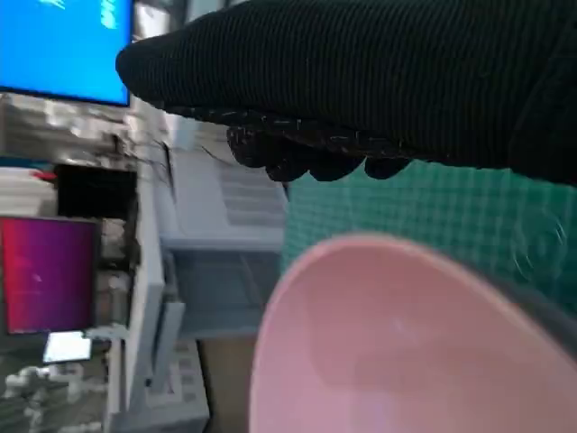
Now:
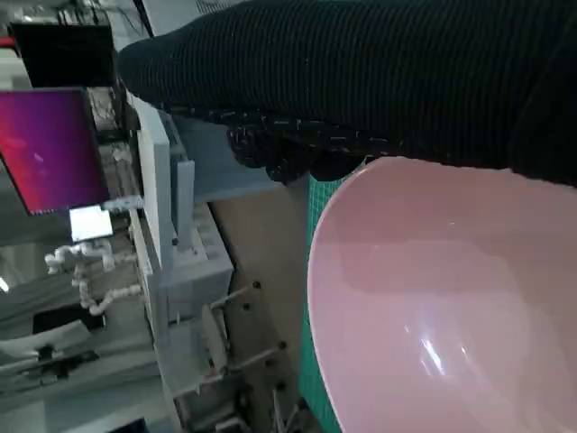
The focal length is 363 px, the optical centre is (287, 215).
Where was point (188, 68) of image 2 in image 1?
on the gripper
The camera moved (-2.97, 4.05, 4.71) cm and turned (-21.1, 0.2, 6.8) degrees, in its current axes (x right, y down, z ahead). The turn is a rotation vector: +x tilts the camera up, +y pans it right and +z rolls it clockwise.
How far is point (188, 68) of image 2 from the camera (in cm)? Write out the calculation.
In image 1: it moves with the camera, so can't triangulate
Depth by eye ≈ 7.5 cm
